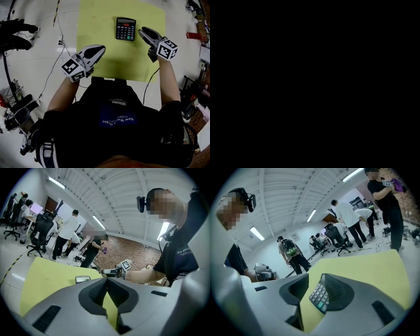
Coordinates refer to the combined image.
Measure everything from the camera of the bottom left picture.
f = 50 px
Operator: I want to know how far the surface at (124, 255) is from the surface at (117, 259). [m] Number only.
Robot: 0.46
Operator: I want to know how far the surface at (142, 245) is from the surface at (121, 268). [m] Number only.
Robot: 2.68
Operator: I want to know how far the surface at (116, 228) is from the surface at (70, 212). [m] Number only.
Robot: 5.20
Operator: Which is the closer of the two, the surface at (90, 239) or the surface at (121, 268)?
Robot: surface at (121, 268)
Operator: How much distance separates the camera from the surface at (116, 228)? [m] Number only.
Robot: 3.18
Operator: For this image, determine the depth of the surface at (117, 259). [m] Number only.
Robot: 2.75
